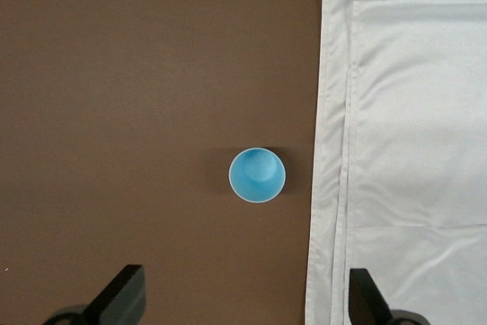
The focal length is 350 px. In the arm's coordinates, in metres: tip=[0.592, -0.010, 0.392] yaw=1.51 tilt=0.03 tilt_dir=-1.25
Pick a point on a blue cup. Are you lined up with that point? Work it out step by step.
Blue cup: pixel (257, 175)
Going straight down, the gripper lands at: (270, 167)
Error right in the picture: about -0.021 m
Error up in the picture: about -0.011 m
Picture right, in the arm's axes = (cos(yaw), sin(yaw)) = (cos(1.51), sin(1.51)) = (0.061, 0.998)
Picture up, in the arm's axes = (-sin(yaw), cos(yaw)) = (-0.998, 0.061)
Move = error right * picture right + error up * picture up = -0.021 * (0.061, 0.998) + (-0.011) * (-0.998, 0.061) = (0.010, -0.022) m
New position = tip + move = (0.592, -0.010) + (0.010, -0.022) = (0.602, -0.032) m
Length of the move = sqrt(0.010^2 + (-0.022)^2) = 0.024 m
Lined up (within 0.02 m)? 0.024 >= 0.02, so no
